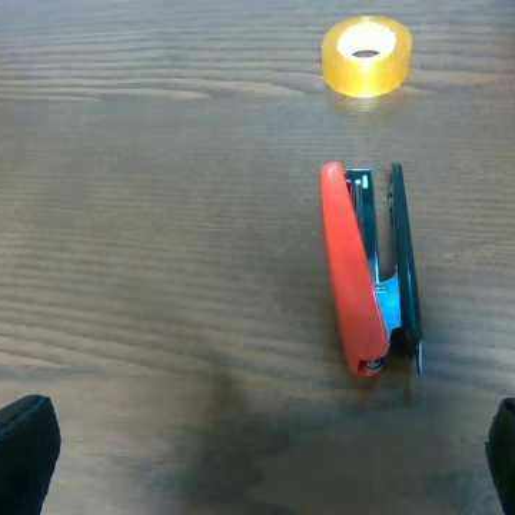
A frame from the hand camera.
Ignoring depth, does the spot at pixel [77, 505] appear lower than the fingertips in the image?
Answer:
Yes.
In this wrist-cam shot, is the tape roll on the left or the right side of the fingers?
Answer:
Right.
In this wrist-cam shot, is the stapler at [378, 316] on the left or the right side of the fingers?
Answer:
Right.
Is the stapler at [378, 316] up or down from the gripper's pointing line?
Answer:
Down.
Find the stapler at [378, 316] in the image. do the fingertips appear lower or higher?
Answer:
Lower.
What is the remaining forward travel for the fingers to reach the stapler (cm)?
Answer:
8cm.
